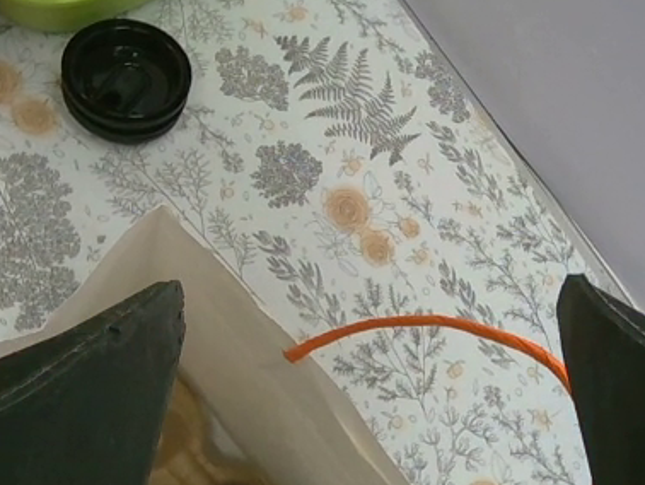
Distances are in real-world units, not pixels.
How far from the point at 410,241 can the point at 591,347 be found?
45.5 cm

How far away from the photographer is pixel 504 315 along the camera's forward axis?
0.586 metres

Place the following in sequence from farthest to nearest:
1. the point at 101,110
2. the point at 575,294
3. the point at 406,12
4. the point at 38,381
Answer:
the point at 406,12
the point at 101,110
the point at 575,294
the point at 38,381

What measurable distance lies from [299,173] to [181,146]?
9.8 centimetres

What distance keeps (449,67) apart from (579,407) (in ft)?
1.852

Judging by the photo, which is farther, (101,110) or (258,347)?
(101,110)

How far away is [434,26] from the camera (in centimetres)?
66.1

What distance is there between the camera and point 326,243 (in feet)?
1.822

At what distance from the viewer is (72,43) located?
49.1cm

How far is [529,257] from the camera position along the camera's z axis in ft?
2.010

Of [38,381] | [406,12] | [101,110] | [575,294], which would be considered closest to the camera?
[38,381]

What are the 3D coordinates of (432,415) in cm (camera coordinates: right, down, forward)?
(8.9, 13.8, 53.8)

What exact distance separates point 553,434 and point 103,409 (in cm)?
52.9

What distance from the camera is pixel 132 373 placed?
0.123 metres

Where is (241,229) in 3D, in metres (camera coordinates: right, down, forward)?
(-0.063, -0.011, 0.537)

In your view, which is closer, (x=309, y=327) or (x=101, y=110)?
(x=101, y=110)

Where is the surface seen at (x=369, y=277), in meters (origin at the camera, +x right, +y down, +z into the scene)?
(0.040, 0.028, 0.558)

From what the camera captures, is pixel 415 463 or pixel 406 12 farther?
pixel 406 12

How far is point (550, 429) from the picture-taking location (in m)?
0.565

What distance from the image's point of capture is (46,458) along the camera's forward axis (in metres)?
0.093

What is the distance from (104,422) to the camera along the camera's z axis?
111 millimetres

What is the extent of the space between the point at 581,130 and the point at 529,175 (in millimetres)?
69

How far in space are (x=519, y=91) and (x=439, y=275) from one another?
0.202 m
